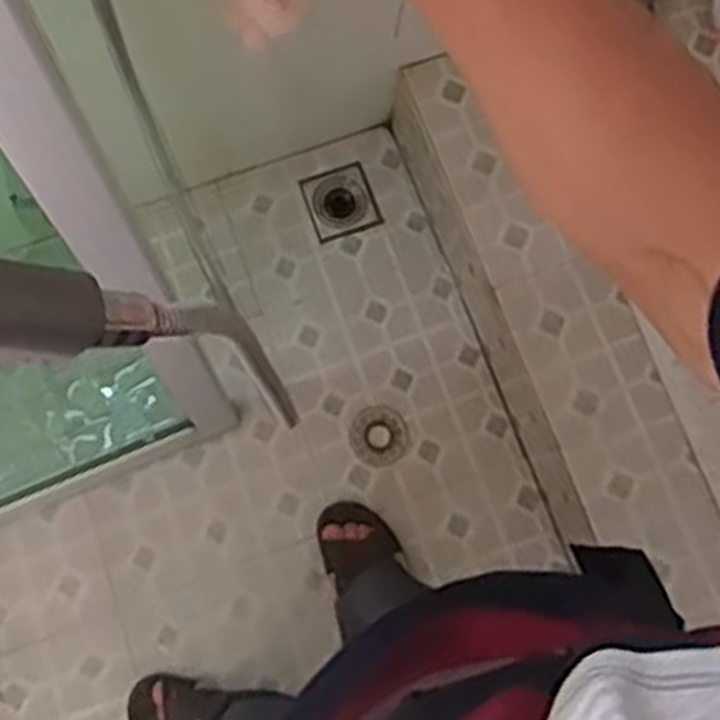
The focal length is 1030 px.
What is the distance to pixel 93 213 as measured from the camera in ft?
2.19

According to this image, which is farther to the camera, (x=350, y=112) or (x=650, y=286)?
(x=350, y=112)

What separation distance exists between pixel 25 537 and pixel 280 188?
0.58 meters

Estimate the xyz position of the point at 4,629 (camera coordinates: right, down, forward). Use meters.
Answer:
(-0.458, 0.339, 1.375)

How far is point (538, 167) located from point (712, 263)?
76 mm

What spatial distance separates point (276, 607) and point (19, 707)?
343 mm

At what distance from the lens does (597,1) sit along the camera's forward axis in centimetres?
37.2

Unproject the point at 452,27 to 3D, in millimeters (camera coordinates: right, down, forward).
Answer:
(36, -128, 386)

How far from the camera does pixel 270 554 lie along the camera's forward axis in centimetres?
140.7

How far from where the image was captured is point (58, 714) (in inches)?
53.94

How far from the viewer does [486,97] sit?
406 mm

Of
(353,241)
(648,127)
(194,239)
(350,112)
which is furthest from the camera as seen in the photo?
(353,241)

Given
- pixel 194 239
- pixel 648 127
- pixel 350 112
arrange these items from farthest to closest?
pixel 350 112 → pixel 194 239 → pixel 648 127

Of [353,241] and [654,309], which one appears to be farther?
[353,241]

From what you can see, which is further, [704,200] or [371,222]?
[371,222]

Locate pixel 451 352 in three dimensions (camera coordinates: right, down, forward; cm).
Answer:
(12.4, -1.6, 145.8)

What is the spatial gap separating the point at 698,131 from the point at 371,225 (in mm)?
1106

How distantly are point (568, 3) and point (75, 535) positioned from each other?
1175 mm

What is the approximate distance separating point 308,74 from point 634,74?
3.244ft

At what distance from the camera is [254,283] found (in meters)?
1.45

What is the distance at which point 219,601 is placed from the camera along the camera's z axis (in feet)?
4.61

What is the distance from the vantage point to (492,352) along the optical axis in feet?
4.77

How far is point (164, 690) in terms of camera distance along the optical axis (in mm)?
1360
